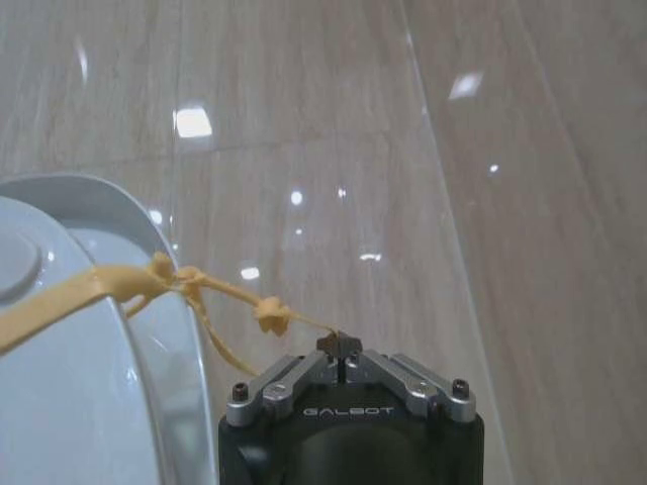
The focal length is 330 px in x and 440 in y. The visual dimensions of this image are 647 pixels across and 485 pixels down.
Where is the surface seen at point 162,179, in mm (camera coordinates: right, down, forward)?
(-354, -112, 700)

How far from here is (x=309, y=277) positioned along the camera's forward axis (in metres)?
0.649

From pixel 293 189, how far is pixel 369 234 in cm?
17.9

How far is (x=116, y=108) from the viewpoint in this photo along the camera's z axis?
30.30 inches

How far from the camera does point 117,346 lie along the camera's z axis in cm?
16.6

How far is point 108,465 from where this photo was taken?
0.140 m

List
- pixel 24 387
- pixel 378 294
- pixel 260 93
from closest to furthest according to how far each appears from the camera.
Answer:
1. pixel 24 387
2. pixel 378 294
3. pixel 260 93

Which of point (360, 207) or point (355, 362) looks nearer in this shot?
point (355, 362)

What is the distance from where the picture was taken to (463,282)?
25.42 inches

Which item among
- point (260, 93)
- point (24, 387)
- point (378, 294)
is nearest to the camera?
point (24, 387)

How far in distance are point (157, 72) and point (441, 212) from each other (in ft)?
2.366

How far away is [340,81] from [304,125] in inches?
5.15

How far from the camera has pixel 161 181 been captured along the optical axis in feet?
2.293

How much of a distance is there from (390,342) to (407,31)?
0.610m

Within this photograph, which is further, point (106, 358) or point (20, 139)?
point (20, 139)

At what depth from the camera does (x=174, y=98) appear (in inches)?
30.70

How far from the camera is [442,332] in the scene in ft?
2.024

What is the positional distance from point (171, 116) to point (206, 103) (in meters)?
0.084

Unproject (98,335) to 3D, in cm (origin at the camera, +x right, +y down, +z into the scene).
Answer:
(-11.9, 3.4, 16.9)

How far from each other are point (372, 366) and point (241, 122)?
2.281ft

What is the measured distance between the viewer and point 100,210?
346 millimetres

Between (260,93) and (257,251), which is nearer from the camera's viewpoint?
(257,251)

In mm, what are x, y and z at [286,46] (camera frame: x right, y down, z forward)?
(-103, -385, 831)
